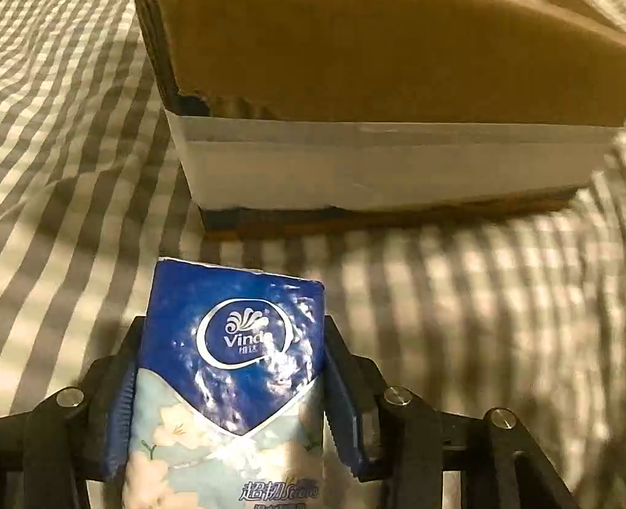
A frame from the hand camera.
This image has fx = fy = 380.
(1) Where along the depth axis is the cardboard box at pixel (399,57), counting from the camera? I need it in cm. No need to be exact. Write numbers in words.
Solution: Nine centimetres.
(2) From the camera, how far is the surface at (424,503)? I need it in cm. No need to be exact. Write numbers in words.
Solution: Five centimetres.
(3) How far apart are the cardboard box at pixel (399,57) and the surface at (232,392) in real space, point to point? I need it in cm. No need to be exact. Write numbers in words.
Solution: Ten centimetres.
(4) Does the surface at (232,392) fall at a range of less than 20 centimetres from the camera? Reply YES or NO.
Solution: YES.
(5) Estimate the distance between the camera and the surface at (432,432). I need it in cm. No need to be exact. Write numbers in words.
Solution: Seven centimetres.
